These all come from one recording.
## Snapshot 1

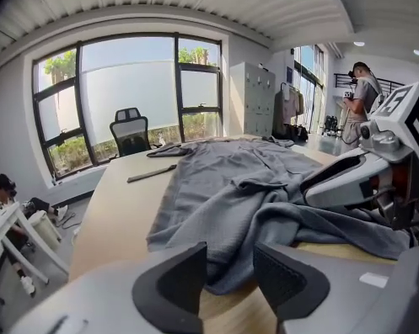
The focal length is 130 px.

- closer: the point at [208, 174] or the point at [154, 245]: the point at [154, 245]
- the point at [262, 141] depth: 69.5 cm
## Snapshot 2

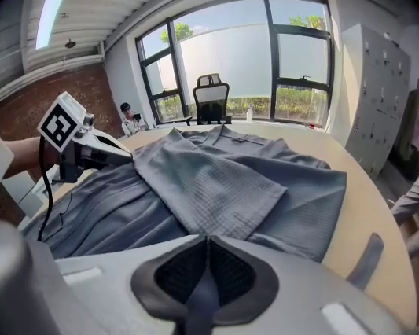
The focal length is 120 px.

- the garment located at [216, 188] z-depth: 15.9 cm
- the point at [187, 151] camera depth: 23.1 cm
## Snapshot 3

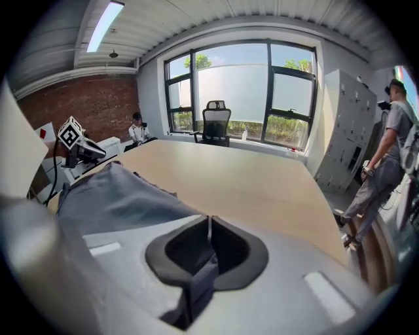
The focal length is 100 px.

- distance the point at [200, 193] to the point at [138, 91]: 396.8 cm
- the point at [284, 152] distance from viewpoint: 156.4 cm
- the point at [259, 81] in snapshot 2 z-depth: 161.7 cm
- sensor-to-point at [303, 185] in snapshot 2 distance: 15.0 cm
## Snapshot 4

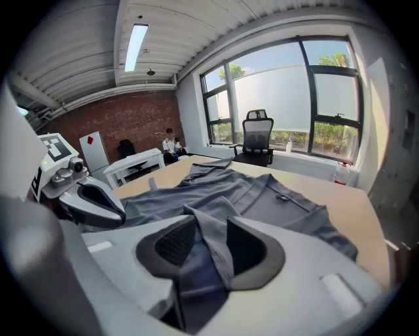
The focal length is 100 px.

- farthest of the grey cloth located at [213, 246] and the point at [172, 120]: the point at [172, 120]
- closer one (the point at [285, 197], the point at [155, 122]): the point at [285, 197]
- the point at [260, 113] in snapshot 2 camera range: 191.9 cm
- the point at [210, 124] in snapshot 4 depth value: 282.9 cm
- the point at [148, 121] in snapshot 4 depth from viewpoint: 263.4 cm
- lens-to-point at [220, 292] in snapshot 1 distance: 9.4 cm
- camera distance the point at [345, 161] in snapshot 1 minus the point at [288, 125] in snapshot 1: -281.3 cm
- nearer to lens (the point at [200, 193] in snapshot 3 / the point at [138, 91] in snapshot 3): the point at [200, 193] in snapshot 3
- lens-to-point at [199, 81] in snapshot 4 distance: 230.8 cm
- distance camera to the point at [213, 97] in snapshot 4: 239.5 cm
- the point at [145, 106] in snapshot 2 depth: 241.9 cm
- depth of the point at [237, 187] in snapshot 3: 25.6 cm
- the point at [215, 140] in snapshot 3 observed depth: 178.1 cm
